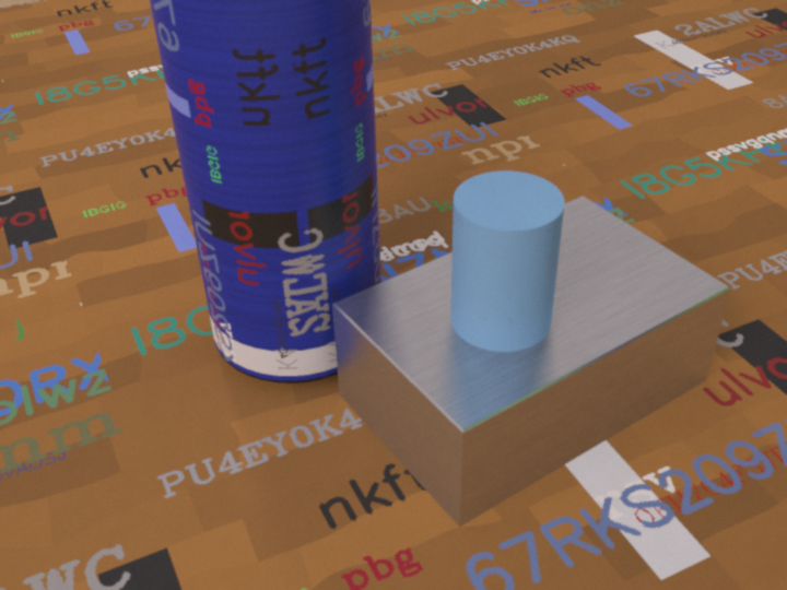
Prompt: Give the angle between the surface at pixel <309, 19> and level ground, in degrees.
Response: Roughly 90°

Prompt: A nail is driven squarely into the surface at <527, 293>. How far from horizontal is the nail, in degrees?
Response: Roughly 0°

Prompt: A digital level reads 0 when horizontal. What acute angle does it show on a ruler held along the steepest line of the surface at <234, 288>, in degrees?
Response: Roughly 90°

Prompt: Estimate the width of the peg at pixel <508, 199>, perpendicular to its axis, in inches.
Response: Roughly 1.0 inches

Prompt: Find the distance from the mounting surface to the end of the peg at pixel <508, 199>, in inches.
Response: Roughly 1.5 inches

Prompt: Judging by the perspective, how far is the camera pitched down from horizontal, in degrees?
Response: Roughly 39°

